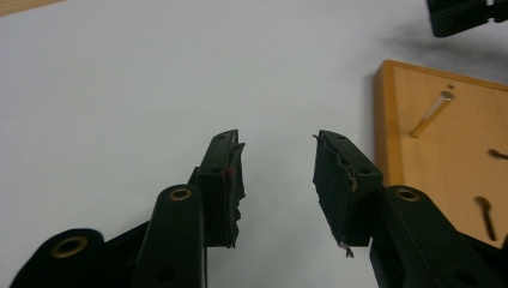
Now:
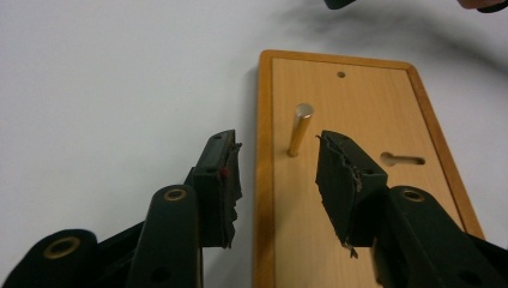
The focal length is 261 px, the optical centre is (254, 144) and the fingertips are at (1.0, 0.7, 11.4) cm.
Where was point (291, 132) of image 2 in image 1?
[420, 117]
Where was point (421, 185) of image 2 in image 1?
out of view
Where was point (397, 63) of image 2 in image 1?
[498, 84]
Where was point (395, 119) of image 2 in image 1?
[500, 126]
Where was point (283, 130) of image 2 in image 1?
[405, 117]
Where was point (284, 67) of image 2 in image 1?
[403, 74]
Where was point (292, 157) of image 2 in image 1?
[415, 138]
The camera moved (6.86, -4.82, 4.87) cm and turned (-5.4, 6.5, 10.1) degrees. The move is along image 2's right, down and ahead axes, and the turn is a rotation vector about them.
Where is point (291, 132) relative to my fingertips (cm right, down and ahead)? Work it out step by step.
In image 1: (420, 117)
Lens distortion: small
With the camera's turn undone = (420, 117) rotated by (5.4, -6.5, -10.1) degrees = (375, 69)
Parallax in x = 375 - 291 = 84 px
Pixels from centre = 375 - 254 = 121 px
Depth = (focal length * move right - pixels from centre * move ahead) / parallax = (261 * 6.86 - 121 * 4.87) / 84 = (1790.46 - 589.27) / 84 = 1201.19 / 84 = 14.3 cm
Right of the camera = (x - centre x) * depth / focal length = (291 - 254) * 14.3 / 261 = 2.0 cm
Down from the camera = (y - centre y) * depth / focal length = (132 - 144) * 14.3 / 261 = -0.7 cm
Offset = (right, down, depth) - fingertips = (2.0, -0.7, 14.3) - (1.0, 0.7, 11.4) = (1.0, -1.4, 2.9) cm
Between the fingers? no
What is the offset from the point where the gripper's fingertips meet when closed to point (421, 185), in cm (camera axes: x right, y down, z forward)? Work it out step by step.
In image 1: out of view, so can't triangulate
Estimated depth: about 14.7 cm
Right of the camera = (x - centre x) * depth / focal length = (421 - 254) * 14.7 / 261 = 9.4 cm
Down from the camera = (y - centre y) * depth / focal length = (185 - 144) * 14.7 / 261 = 2.3 cm
Offset = (right, down, depth) - fingertips = (9.4, 2.3, 14.7) - (1.0, 0.7, 11.4) = (8.4, 1.6, 3.3) cm
Between the fingers? no
